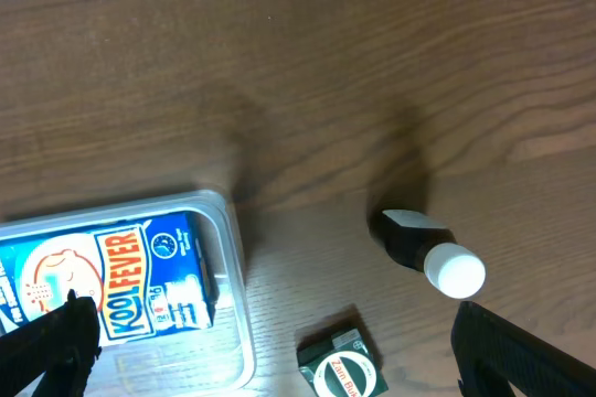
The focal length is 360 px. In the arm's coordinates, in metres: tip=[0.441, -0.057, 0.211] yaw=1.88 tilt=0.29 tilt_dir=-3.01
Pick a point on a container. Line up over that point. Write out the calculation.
Container: at (193, 363)
Spot straight below the gripper: (263, 201)
Error right in the image ≈ -0.067 m
Error up in the image ≈ -0.158 m
Image right, in the arm's axes = (cos(yaw), sin(yaw)) = (cos(1.88), sin(1.88)) = (-0.304, 0.953)
Image up, in the arm's axes = (-sin(yaw), cos(yaw)) = (-0.953, -0.304)
Move = error right * image right + error up * image up = -0.067 * (-0.304, 0.953) + (-0.158) * (-0.953, -0.304) = (0.171, -0.016) m
Goal = tip + move = (0.441, -0.057) + (0.171, -0.016) = (0.612, -0.073) m
Length of the move = sqrt(0.171^2 + (-0.016)^2) = 0.172 m
Lined up before moving (within 0.02 m)? 0.172 >= 0.02, so no
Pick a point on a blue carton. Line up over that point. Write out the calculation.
Blue carton: at (127, 263)
Spot straight below the gripper: (263, 201)
Error right in the image ≈ -0.110 m
Error up in the image ≈ -0.046 m
Image right, in the arm's axes = (cos(yaw), sin(yaw)) = (cos(1.88), sin(1.88)) = (-0.304, 0.953)
Image up, in the arm's axes = (-sin(yaw), cos(yaw)) = (-0.953, -0.304)
Move = error right * image right + error up * image up = -0.110 * (-0.304, 0.953) + (-0.046) * (-0.953, -0.304) = (0.077, -0.091) m
Goal = tip + move = (0.441, -0.057) + (0.077, -0.091) = (0.518, -0.148) m
Length of the move = sqrt(0.077^2 + (-0.091)^2) = 0.119 m
Lined up before moving (within 0.02 m)? 0.119 >= 0.02, so no
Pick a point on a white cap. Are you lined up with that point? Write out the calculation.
White cap: at (453, 269)
Spot straight below the gripper: (263, 201)
Error right in the image ≈ 0.110 m
Error up in the image ≈ -0.024 m
Image right, in the arm's axes = (cos(yaw), sin(yaw)) = (cos(1.88), sin(1.88)) = (-0.304, 0.953)
Image up, in the arm's axes = (-sin(yaw), cos(yaw)) = (-0.953, -0.304)
Move = error right * image right + error up * image up = 0.110 * (-0.304, 0.953) + (-0.024) * (-0.953, -0.304) = (-0.011, 0.112) m
Goal = tip + move = (0.441, -0.057) + (-0.011, 0.112) = (0.430, 0.055) m
Length of the move = sqrt((-0.011)^2 + 0.112^2) = 0.113 m
Lined up (within 0.02 m)? 0.113 >= 0.02, so no
